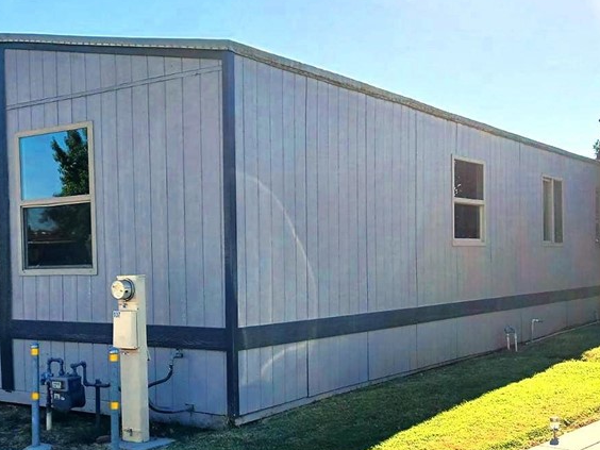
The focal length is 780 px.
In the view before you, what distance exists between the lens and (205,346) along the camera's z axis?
7561mm

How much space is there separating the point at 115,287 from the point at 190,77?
7.32ft

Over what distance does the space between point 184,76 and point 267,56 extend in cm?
88

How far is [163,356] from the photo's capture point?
7.91 meters

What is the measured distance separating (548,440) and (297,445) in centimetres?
222

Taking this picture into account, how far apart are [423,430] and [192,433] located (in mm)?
2173

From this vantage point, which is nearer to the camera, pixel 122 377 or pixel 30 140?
pixel 122 377

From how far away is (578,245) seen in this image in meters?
16.6

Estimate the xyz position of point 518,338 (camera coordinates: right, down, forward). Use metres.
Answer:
(3.73, 1.96, 13.75)

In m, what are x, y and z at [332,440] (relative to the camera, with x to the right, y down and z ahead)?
(0.28, 1.87, 6.76)

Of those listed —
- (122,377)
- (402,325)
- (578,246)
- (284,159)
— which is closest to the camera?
(122,377)

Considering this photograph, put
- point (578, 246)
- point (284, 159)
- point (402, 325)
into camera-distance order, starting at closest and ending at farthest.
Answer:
point (284, 159), point (402, 325), point (578, 246)

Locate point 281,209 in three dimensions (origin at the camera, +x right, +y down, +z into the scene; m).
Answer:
(-0.20, -0.16, 8.17)

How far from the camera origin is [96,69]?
844 centimetres

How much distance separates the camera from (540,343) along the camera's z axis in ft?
44.2

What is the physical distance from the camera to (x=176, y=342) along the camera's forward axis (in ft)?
25.5

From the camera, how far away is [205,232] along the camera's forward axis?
7596 millimetres

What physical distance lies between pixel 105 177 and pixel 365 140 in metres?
3.28

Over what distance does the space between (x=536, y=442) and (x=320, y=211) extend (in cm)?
334

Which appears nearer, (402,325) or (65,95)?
(65,95)

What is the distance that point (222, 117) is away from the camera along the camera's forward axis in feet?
24.6

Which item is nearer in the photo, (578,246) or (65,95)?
(65,95)

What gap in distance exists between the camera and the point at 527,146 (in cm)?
1446
